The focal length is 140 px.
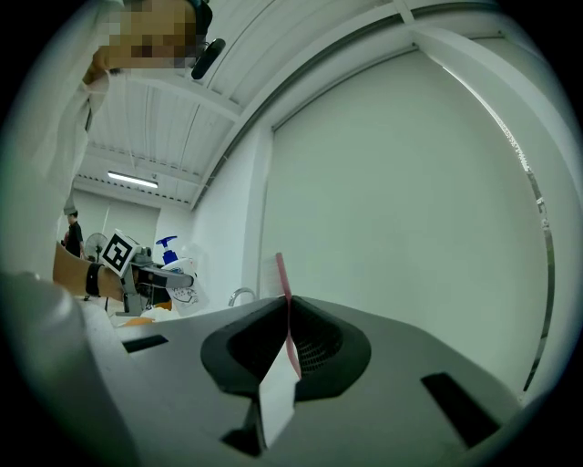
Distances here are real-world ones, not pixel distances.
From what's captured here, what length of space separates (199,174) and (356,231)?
3.162 metres

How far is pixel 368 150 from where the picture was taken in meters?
0.574

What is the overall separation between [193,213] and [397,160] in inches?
190.53

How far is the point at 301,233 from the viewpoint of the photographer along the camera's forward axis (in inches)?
30.46

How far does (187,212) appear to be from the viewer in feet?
12.007

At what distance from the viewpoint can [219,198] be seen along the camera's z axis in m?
1.658

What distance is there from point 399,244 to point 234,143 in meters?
2.251

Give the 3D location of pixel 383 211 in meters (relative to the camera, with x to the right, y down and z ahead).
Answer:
(0.371, -0.077, 0.492)

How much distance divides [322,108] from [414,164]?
0.864 metres

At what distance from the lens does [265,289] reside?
2.915 feet

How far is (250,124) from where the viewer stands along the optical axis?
4.843ft

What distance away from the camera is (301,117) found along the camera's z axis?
3.355 feet

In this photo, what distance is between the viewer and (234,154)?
163.2 cm

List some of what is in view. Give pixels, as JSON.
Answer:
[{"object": "thin white strip", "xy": [275, 397]}]

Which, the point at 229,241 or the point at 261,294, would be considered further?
the point at 229,241

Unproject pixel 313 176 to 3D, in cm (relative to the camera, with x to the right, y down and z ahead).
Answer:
(13.4, -32.6, 79.6)

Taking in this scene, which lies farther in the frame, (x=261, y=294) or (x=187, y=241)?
(x=187, y=241)

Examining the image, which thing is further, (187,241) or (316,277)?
(187,241)
